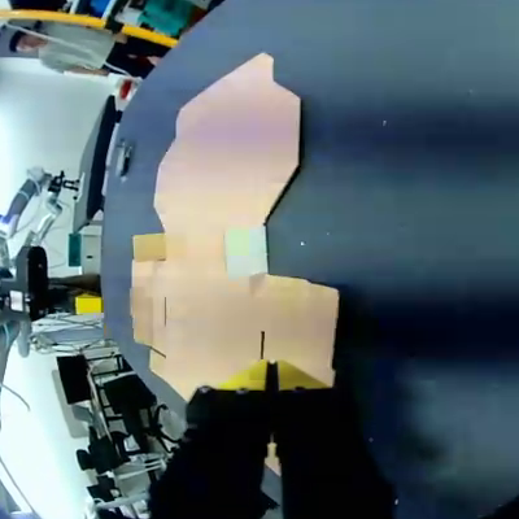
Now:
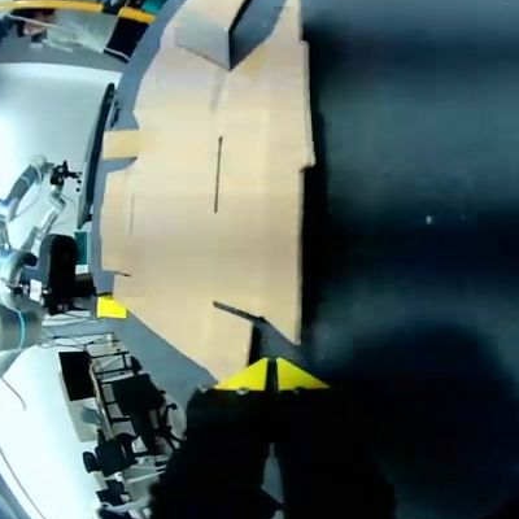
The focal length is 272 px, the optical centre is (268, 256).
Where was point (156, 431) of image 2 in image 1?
[147, 430]
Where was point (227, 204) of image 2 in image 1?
hidden
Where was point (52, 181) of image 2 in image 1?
[49, 189]
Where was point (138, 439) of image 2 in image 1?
[130, 437]
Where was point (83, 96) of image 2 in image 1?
[82, 98]
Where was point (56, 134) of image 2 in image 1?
[52, 132]
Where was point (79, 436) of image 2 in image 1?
[71, 433]
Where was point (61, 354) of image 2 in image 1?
[59, 359]
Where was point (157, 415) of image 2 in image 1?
[148, 414]
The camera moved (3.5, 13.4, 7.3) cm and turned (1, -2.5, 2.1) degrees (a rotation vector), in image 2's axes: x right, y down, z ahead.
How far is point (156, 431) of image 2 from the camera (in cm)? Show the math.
Same point in image 1: (147, 430)
Lens distortion: too large to triangulate
Depth ≈ 214.1 cm
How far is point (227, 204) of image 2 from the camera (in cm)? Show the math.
Same point in image 1: hidden, so can't triangulate
Depth ≈ 13.4 cm
